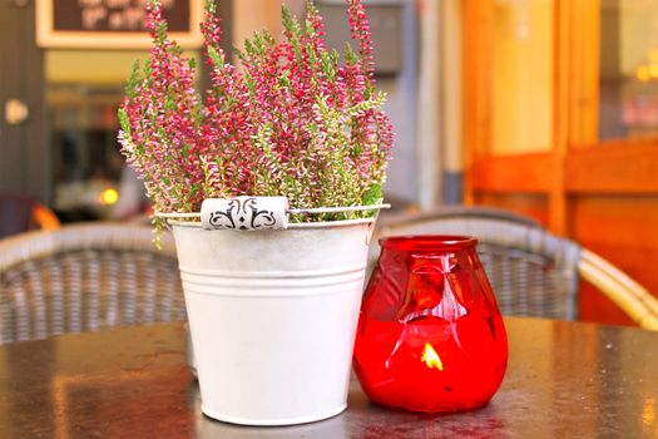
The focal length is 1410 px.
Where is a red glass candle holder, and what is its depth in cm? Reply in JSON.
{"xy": [430, 327], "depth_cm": 95.1}
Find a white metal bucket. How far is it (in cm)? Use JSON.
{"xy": [273, 319], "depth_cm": 91.8}
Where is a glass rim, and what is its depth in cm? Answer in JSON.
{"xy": [429, 241], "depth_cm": 98.2}
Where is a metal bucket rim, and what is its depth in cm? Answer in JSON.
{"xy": [290, 225], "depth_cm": 90.3}
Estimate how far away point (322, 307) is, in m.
0.93
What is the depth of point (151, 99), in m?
0.93
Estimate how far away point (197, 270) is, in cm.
94.0
